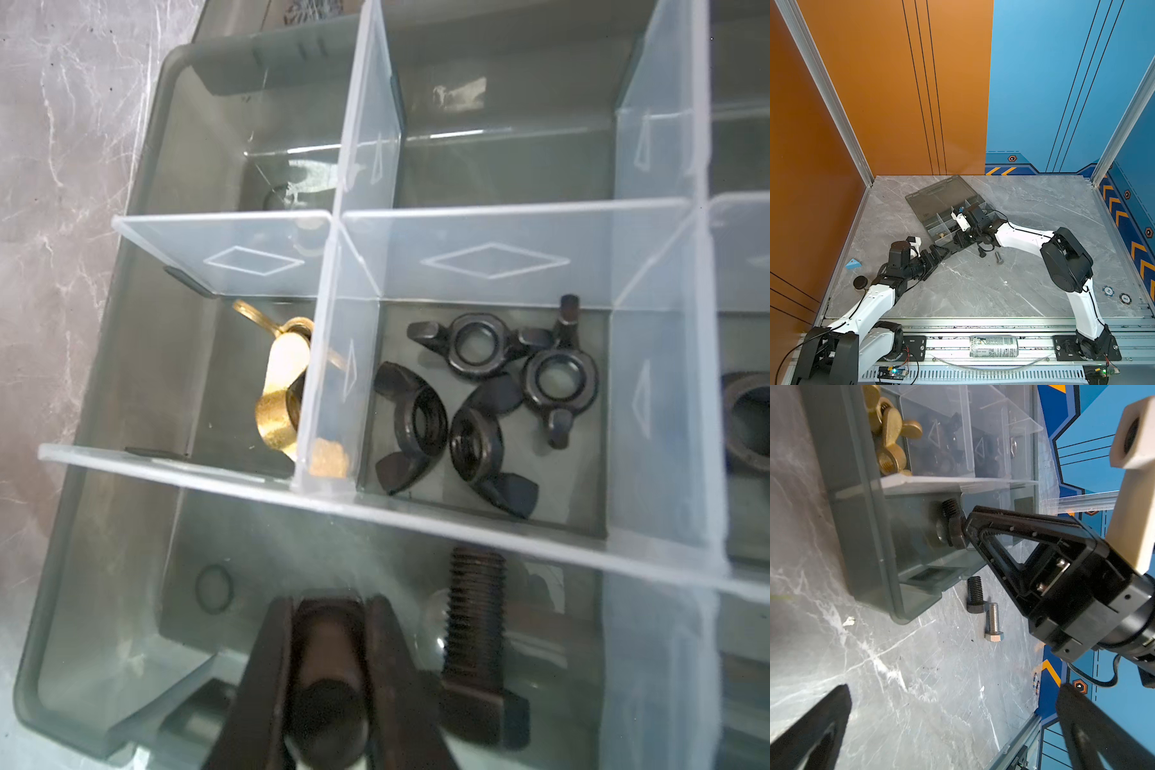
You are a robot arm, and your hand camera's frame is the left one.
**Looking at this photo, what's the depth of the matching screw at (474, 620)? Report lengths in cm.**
11.2cm

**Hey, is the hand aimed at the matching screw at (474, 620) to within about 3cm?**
no

